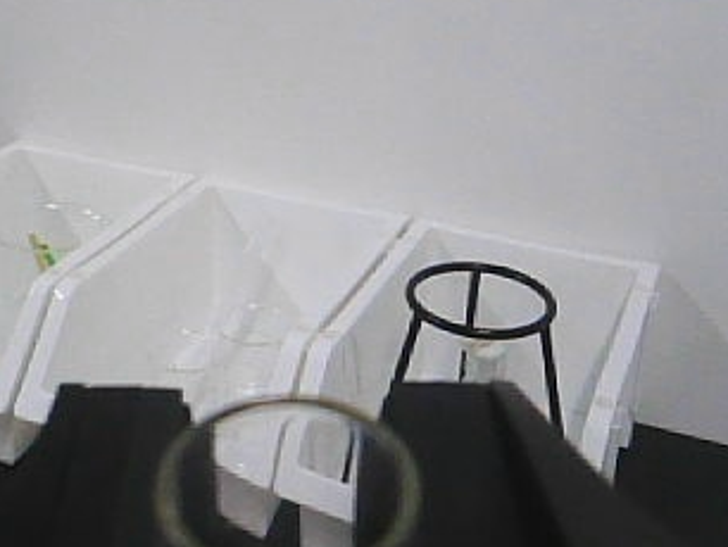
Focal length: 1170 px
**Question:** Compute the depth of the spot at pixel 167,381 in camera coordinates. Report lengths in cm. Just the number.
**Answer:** 78.3

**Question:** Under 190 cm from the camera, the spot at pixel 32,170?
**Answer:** yes

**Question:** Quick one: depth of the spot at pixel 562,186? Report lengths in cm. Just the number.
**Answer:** 74.1

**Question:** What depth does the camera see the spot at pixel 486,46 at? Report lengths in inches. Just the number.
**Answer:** 28.4

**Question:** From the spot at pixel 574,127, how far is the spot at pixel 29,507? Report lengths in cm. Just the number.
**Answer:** 65.4

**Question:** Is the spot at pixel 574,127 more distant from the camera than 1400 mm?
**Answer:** no

